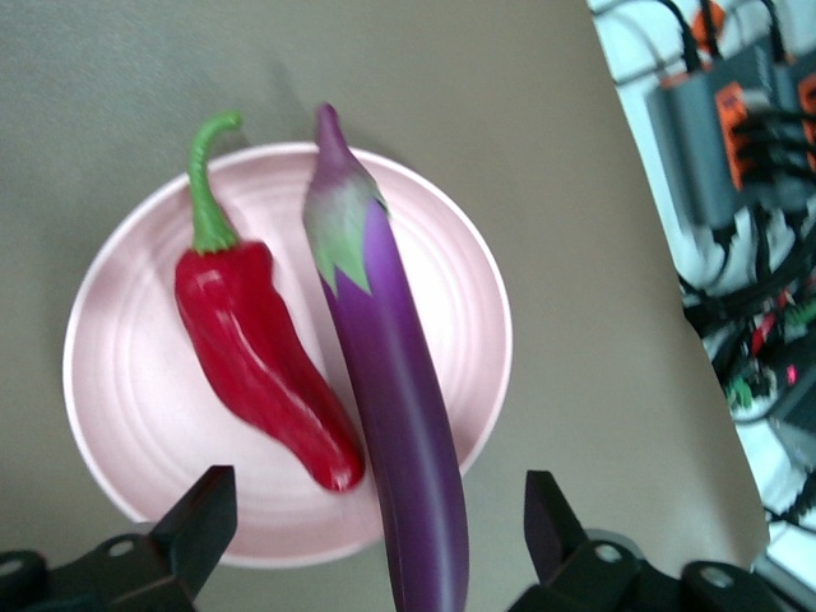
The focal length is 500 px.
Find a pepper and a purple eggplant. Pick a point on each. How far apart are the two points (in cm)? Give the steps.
Pepper: pixel (259, 369), depth ≈ 20.1 cm
Purple eggplant: pixel (395, 383), depth ≈ 20.9 cm
Offset in the image plane ≈ 5.6 cm
Depth offset = 20.9 − 20.1 = 0.8 cm
Straight-line distance = √(offset in the image plane² + depth offset²) = √(5.6² + 0.8²) = 5.7 cm
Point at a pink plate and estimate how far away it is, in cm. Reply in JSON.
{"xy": [151, 426], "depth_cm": 22.1}
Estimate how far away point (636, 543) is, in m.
0.377
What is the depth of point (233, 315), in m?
0.192
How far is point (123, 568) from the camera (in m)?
0.098
